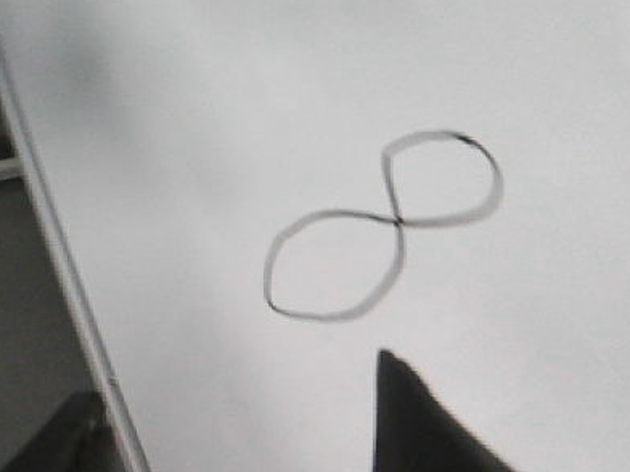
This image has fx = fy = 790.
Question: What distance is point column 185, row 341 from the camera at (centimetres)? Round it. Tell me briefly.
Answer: Measured from the camera, point column 185, row 341 is 45 cm away.

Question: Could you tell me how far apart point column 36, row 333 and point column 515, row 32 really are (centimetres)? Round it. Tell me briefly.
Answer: Measured point to point, point column 36, row 333 and point column 515, row 32 are 102 cm apart.

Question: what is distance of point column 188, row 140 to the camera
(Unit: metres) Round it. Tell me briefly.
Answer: The camera sees point column 188, row 140 at a depth of 0.46 m.

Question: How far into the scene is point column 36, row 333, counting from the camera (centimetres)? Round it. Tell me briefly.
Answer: Point column 36, row 333 appears at a camera distance of 119 cm.

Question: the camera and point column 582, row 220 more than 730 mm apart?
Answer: no

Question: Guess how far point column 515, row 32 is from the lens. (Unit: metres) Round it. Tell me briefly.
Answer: The distance from the camera to point column 515, row 32 is 0.35 m.

